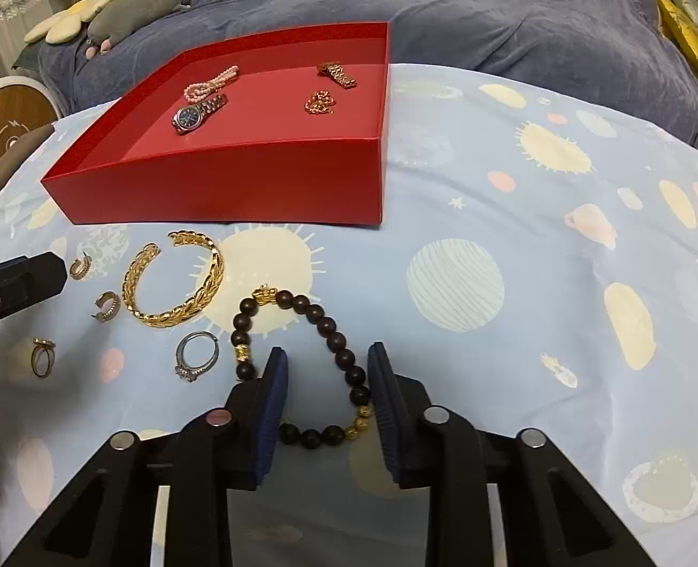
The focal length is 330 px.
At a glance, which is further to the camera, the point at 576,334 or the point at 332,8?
the point at 332,8

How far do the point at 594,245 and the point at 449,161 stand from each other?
10.4 centimetres

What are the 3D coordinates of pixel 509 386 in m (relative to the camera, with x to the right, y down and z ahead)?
(0.064, 0.041, 0.116)

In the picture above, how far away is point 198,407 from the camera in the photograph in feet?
0.390

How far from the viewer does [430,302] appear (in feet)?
0.461

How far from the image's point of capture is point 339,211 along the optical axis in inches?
6.11

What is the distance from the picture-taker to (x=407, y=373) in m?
0.124

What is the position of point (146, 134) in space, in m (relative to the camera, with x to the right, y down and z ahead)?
(-0.197, -0.145, 0.254)

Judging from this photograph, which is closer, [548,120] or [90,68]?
[548,120]

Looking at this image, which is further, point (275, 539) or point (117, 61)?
point (117, 61)

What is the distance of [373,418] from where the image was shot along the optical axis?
0.378ft

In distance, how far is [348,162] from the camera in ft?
0.424

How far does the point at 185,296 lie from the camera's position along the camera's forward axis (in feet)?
0.491

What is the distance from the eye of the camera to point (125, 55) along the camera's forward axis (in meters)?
0.646

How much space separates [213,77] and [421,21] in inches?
20.01

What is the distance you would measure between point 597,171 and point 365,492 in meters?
0.254

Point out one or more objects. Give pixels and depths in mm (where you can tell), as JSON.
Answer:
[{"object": "dark beaded bracelet", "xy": [308, 365]}, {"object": "stone", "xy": [198, 355], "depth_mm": 132}]

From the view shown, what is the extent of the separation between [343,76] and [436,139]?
0.127 m
